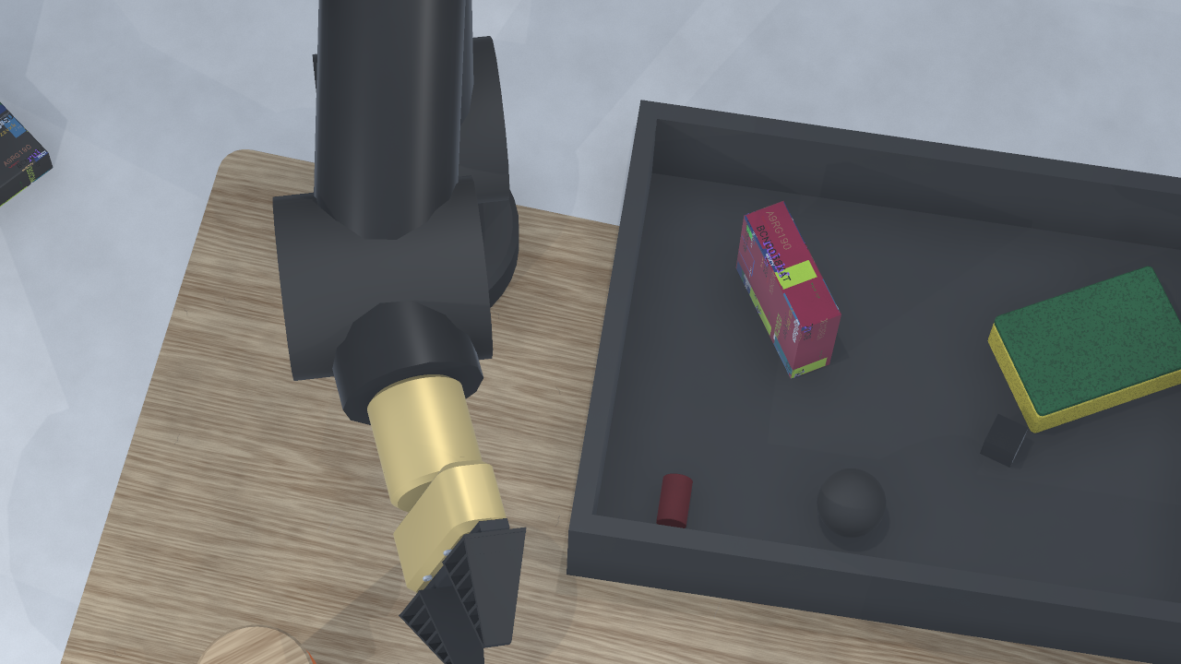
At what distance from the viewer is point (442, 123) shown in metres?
1.474

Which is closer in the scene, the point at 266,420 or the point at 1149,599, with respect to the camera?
the point at 1149,599

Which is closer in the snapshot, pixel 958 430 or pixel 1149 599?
pixel 1149 599

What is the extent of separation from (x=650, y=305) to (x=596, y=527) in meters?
0.200

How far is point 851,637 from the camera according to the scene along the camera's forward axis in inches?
68.18

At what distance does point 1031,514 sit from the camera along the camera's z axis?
69.56 inches

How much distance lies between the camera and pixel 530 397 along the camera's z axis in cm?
179.7

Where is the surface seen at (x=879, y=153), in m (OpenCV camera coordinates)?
(0.185, -0.114, 1.797)

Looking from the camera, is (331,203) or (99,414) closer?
(331,203)

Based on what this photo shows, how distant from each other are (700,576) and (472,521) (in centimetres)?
32.5

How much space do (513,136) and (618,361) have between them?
8.04 inches

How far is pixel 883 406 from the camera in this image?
1796mm

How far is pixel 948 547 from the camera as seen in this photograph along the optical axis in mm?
1756

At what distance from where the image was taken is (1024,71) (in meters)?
1.910

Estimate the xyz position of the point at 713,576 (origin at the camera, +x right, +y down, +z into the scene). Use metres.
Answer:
(0.075, 0.149, 1.710)

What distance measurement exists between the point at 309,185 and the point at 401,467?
444 mm

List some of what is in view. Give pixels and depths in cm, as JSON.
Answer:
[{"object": "sponge", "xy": [1089, 349], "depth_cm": 178.0}, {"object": "box", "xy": [787, 290], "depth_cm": 174.7}]

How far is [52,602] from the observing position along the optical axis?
5.674 ft
